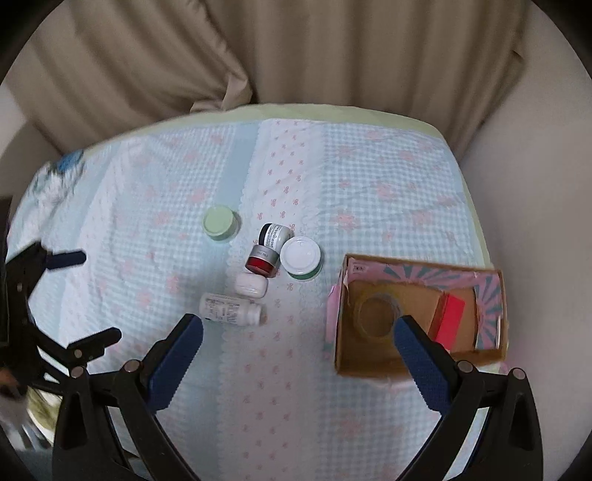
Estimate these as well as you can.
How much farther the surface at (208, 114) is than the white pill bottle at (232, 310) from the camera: 10.4 inches.
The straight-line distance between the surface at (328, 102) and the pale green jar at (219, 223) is 22.0 inches.
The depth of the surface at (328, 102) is 25.0 inches.
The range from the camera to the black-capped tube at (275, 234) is 15.2 inches.
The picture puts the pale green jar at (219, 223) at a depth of 16.0 inches.
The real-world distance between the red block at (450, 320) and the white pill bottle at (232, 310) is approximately 14.6 inches.
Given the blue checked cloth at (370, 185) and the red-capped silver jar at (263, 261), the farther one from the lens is the blue checked cloth.
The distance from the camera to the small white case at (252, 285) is 15.2 inches.
